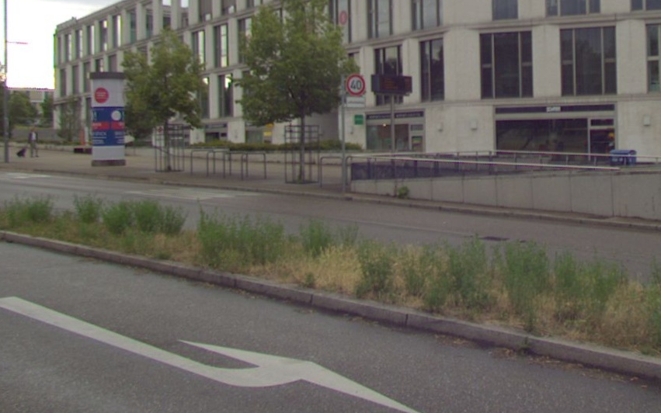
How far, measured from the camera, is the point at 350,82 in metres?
21.3

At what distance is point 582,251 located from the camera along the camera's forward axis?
38.0ft

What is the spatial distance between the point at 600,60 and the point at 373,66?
14.2m

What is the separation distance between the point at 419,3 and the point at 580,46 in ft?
31.7

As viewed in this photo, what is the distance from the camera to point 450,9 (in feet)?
130

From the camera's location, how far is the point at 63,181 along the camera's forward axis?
31.6m

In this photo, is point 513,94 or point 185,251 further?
point 513,94

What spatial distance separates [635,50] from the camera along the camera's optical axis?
3573 cm

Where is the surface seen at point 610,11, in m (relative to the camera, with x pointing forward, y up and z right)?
(36.10, 9.27, 13.75)

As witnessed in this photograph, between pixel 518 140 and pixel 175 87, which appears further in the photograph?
pixel 518 140

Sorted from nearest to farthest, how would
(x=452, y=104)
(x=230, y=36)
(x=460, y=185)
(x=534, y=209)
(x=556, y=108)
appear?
(x=534, y=209) → (x=460, y=185) → (x=556, y=108) → (x=452, y=104) → (x=230, y=36)

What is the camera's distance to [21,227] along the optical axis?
1256cm

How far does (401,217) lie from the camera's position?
1682cm

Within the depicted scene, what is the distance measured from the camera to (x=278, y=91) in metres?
24.8

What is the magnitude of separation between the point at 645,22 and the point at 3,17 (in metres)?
32.3

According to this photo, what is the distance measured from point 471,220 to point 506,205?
1.59 m

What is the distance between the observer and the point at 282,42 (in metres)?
24.0

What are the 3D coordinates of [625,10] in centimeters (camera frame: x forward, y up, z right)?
(3584, 925, 1443)

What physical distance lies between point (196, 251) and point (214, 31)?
56.3 metres

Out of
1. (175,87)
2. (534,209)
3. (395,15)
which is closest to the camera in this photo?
(534,209)

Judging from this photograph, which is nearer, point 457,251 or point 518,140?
point 457,251

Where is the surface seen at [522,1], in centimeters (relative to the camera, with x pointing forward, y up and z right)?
(3792, 1011, 977)

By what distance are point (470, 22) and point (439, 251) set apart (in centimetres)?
2970
